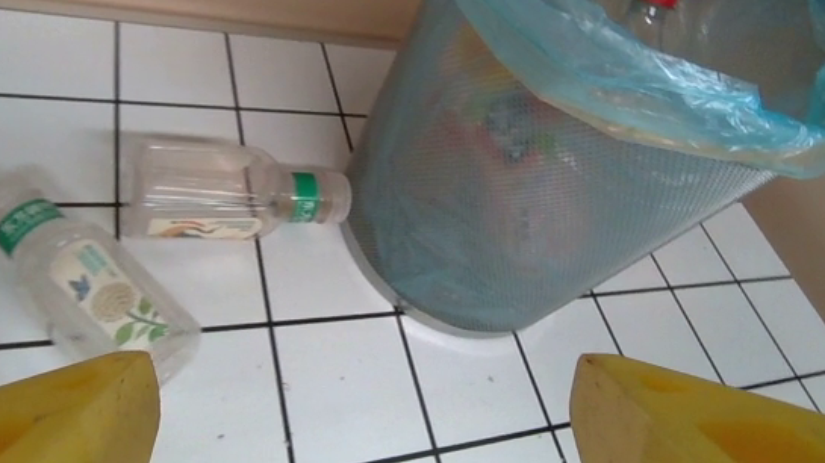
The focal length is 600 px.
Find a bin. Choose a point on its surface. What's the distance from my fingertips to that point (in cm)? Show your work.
Where the fingertips would meet: pixel (364, 381), depth: about 9.4 cm
Bin: pixel (538, 149), depth: about 29.9 cm
Ahead = object depth - fingertip depth = 29.9 - 9.4 = 20.5 cm
Right of the fingertips: about 9.0 cm
Down from the fingertips: about -4.2 cm
Total distance = sqrt(ahead^2 + right^2 + down^2) = sqrt(20.5^2 + 9.0^2 + (-4.2)^2) = 22.8 cm
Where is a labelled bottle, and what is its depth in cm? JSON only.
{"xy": [102, 303], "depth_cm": 32.9}
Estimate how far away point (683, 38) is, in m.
0.435
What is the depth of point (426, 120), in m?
0.360
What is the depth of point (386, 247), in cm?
43.6
